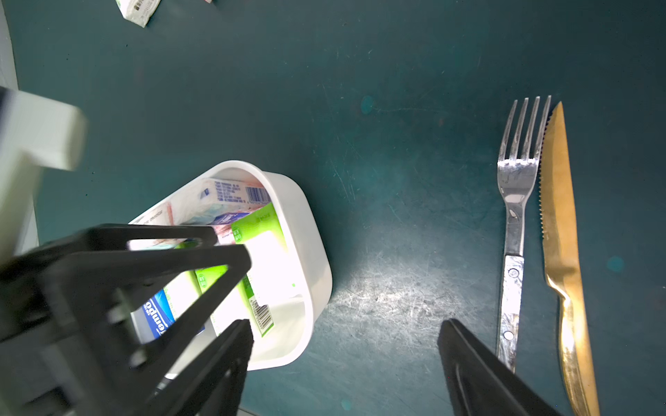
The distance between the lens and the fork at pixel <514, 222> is 0.18 metres.
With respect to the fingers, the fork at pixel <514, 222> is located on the right.
